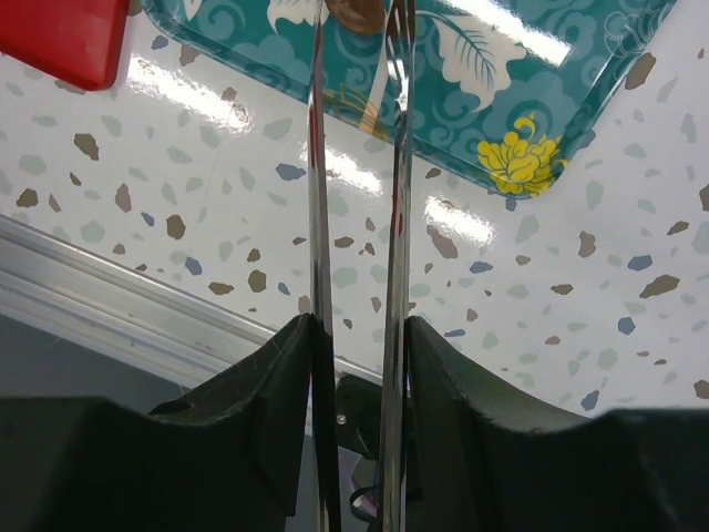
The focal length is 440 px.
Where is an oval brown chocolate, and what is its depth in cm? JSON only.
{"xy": [362, 17], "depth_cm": 22.9}
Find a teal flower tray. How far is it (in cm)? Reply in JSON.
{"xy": [517, 77], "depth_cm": 25.4}
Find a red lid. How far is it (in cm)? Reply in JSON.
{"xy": [70, 39], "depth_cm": 26.6}
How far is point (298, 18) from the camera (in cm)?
24.9
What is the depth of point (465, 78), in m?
0.26
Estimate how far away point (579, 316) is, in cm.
32.3
